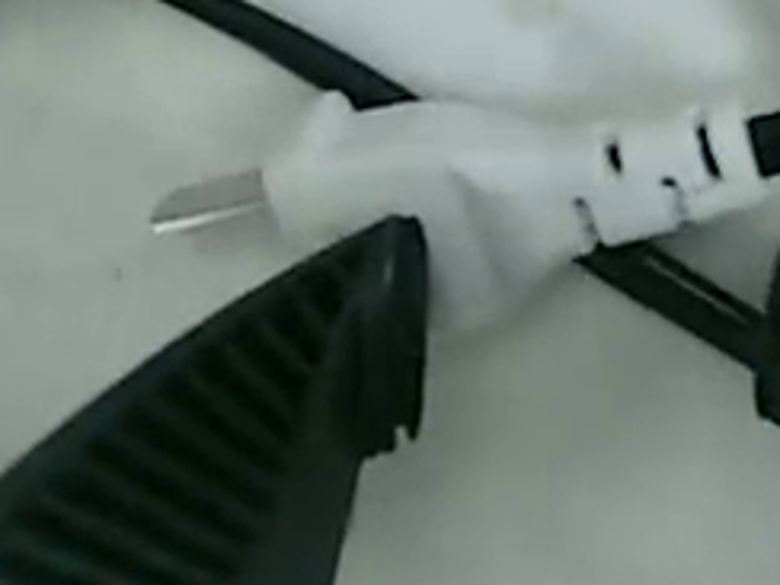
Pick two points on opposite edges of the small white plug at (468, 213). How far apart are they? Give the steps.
Real size ~ 5.5 cm
Endpoints: (161, 206), (717, 220)
Size in the image = sqrt((717 - 161)**2 + (220 - 206)**2) = 556 px
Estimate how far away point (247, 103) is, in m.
0.14
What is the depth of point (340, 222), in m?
0.13
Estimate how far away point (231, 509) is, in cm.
9.5
